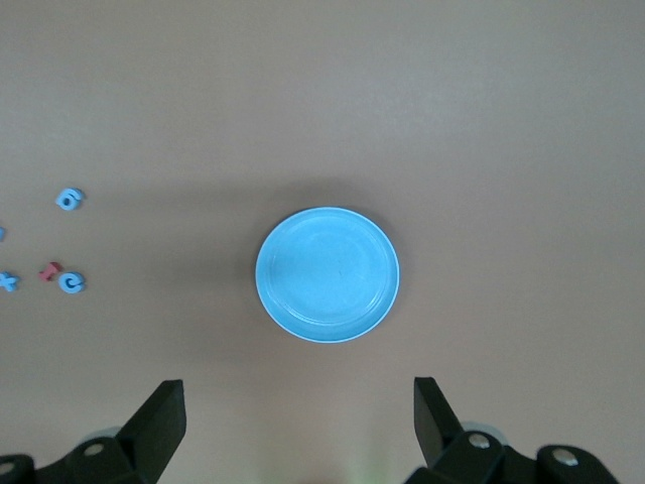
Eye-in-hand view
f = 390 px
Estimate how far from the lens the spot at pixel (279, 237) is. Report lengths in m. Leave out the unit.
0.537
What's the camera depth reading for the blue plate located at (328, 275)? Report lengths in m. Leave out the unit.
0.560
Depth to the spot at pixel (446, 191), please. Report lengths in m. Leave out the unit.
0.528
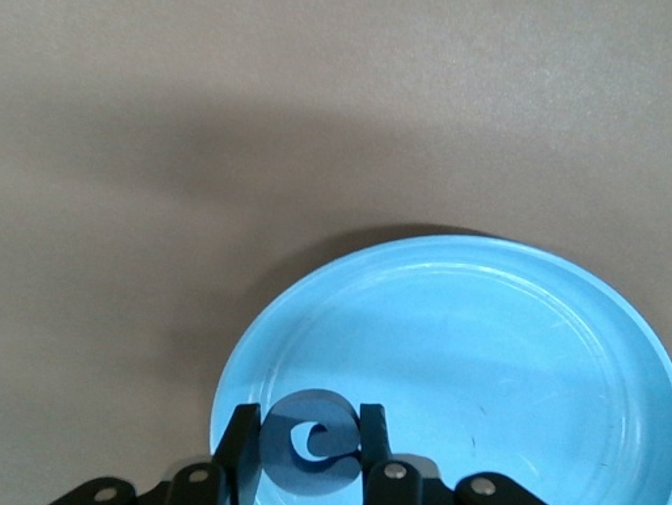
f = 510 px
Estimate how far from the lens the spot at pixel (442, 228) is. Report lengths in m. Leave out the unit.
0.212
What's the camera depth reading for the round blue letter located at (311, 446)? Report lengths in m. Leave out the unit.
0.148
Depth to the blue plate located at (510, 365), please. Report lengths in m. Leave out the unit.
0.221
